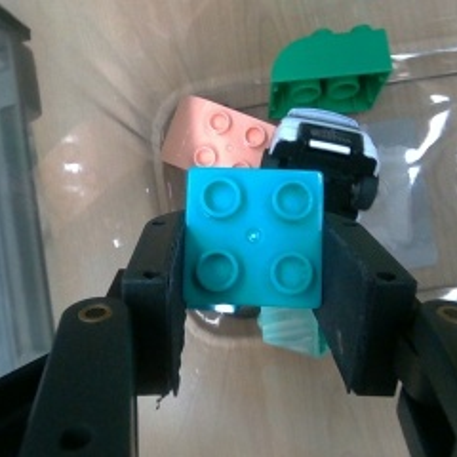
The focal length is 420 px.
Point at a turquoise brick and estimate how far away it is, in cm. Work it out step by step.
Location: (256, 214)
Edges: (251, 305), (255, 170)
Size in pixels = sqrt((255 - 251)^2 + (305 - 170)^2) = 135 px
Physical size: about 3.3 cm
Depth = focal length * physical size / size in pixels = 420 * 3.3 / 135 = 10.3 cm
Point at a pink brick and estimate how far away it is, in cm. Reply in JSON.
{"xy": [219, 138], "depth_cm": 17.9}
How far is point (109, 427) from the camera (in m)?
0.05
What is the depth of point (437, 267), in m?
0.20
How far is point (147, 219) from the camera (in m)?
0.21
